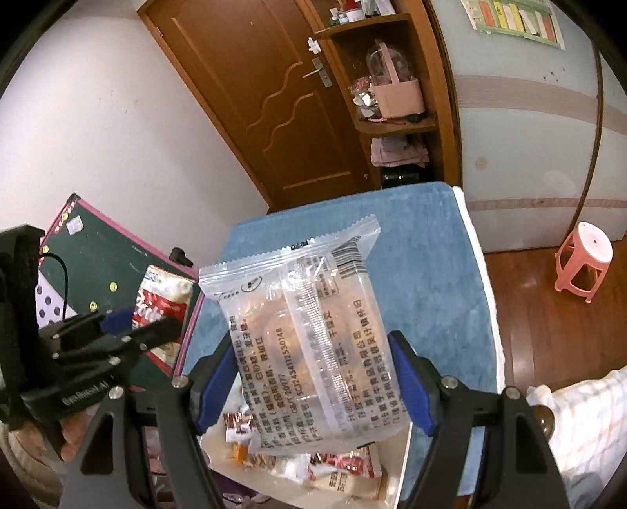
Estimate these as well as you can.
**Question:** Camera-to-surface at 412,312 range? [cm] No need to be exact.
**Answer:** Roughly 39 centimetres

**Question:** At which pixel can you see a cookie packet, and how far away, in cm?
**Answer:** 163,298, 16 centimetres

